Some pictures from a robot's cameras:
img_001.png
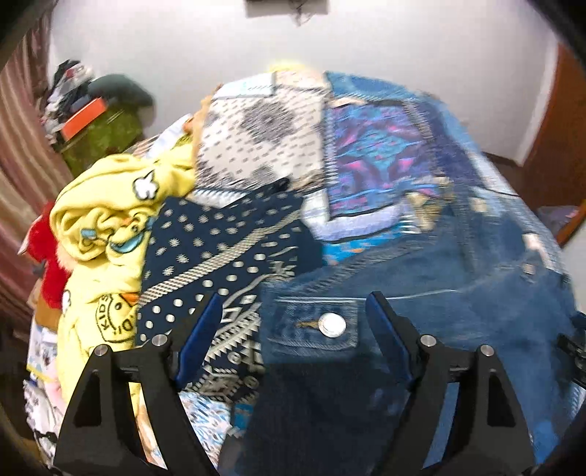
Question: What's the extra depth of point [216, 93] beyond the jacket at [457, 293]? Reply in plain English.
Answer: About 21.2 centimeters.

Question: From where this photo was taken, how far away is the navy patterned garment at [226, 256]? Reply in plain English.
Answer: It's roughly 25.1 centimeters from the lens.

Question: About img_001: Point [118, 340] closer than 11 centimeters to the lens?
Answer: No.

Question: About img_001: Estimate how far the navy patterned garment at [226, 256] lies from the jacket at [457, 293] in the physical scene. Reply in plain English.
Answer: ~25.3 centimeters

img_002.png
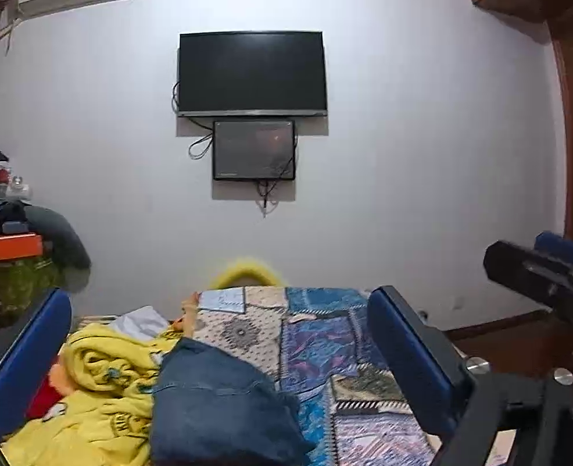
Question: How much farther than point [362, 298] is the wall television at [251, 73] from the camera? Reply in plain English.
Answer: Just about 46.2 centimeters.

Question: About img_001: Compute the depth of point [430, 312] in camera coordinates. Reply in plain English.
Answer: Depth: 17.1 centimeters.

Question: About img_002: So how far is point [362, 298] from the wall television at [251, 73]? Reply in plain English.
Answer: roughly 115.0 centimeters

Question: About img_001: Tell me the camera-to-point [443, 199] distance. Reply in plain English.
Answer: Depth: 27.7 centimeters.

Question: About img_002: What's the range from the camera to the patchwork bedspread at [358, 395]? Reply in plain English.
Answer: It's roughly 64.1 centimeters from the lens.

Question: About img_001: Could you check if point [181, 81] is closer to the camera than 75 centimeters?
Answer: No.

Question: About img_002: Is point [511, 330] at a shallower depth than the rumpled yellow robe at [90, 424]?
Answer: No.

